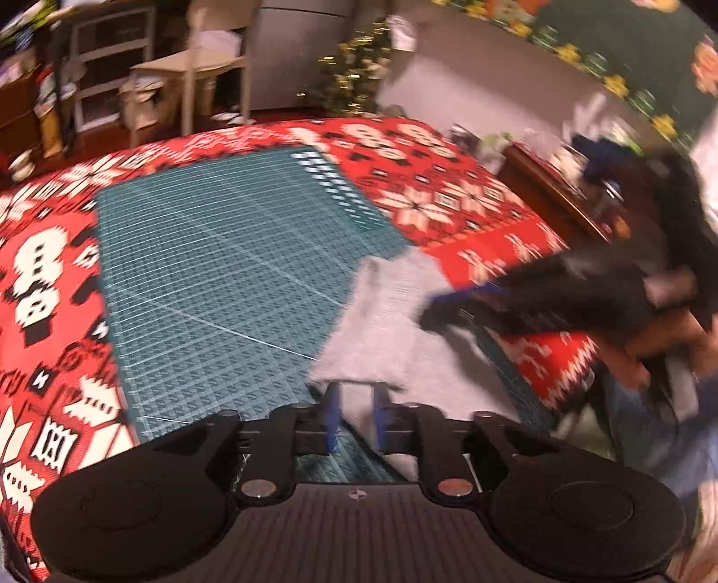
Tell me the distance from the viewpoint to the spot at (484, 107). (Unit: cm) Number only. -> 107.0
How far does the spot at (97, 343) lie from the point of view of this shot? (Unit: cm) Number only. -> 19.2
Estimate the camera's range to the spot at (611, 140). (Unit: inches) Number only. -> 24.6
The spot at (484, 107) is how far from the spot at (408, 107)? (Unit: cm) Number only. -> 44.0
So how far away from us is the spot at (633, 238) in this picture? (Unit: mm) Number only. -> 141
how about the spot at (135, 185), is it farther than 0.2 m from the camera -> Yes.
